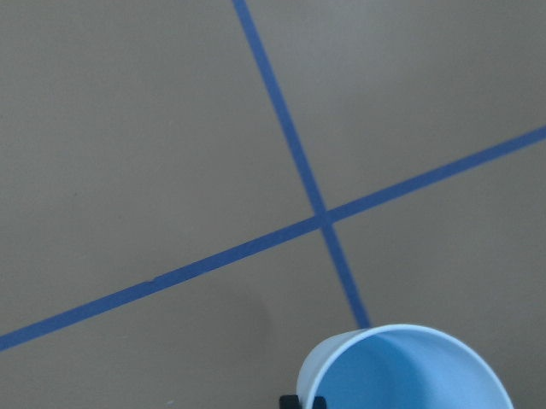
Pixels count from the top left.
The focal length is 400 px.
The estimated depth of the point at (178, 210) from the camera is 11.5 inches.
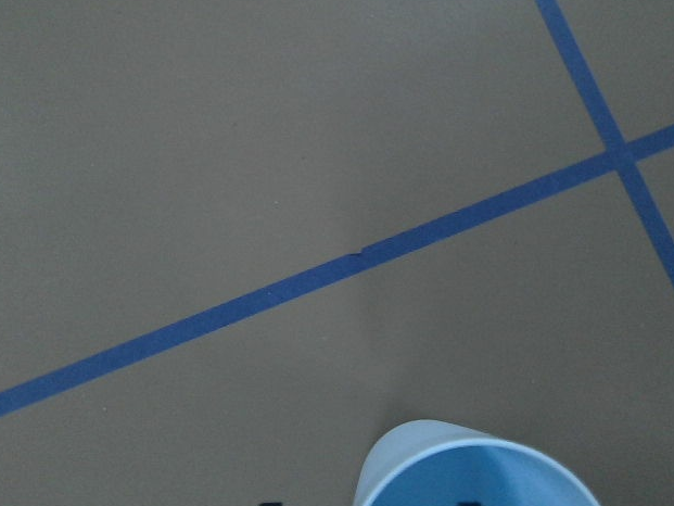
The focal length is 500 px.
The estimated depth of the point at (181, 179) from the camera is 9.3 inches.
